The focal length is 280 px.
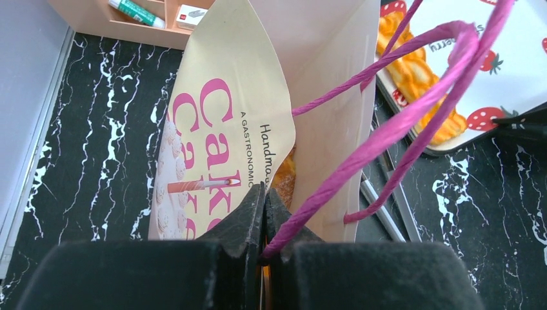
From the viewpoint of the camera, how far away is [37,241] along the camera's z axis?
358 mm

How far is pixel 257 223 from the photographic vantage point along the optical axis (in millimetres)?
95

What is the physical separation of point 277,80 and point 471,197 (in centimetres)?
39.2

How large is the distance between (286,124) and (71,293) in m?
0.124

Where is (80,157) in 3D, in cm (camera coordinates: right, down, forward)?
(-26.4, -0.1, 38.8)

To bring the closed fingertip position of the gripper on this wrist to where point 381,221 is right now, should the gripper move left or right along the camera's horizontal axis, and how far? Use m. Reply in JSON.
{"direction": "right", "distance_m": 0.158}

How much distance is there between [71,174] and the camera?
38.1 centimetres

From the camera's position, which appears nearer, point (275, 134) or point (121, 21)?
point (275, 134)

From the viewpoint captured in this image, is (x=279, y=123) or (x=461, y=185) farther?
(x=461, y=185)

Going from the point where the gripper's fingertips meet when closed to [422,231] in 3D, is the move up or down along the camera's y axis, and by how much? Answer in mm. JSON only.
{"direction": "down", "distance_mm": 83}

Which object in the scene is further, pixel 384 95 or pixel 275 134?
pixel 384 95

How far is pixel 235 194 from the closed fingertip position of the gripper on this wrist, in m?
0.018

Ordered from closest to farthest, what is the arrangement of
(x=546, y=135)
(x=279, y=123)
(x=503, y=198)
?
(x=279, y=123), (x=546, y=135), (x=503, y=198)

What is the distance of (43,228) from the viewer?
1.188 ft

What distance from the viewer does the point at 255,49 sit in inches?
5.89

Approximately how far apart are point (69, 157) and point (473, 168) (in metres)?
0.581

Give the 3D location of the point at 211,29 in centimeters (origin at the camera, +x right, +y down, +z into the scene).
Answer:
(-3.3, -7.3, 15.8)

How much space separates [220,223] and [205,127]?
0.284 ft

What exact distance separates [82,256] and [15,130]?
0.498 meters

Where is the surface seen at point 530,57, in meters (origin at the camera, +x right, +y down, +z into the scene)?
(0.433, -0.166, 0.456)

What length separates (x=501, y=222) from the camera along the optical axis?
1.273 feet

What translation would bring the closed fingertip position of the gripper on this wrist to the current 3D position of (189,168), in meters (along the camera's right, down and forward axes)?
(-0.047, -0.012, 0.024)

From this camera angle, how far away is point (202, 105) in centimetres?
16.7

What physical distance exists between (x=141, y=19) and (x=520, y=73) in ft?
1.957

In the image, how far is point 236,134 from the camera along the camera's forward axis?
0.158 meters

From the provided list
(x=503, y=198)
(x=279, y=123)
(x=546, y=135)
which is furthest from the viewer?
(x=503, y=198)

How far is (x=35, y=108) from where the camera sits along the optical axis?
0.409 meters
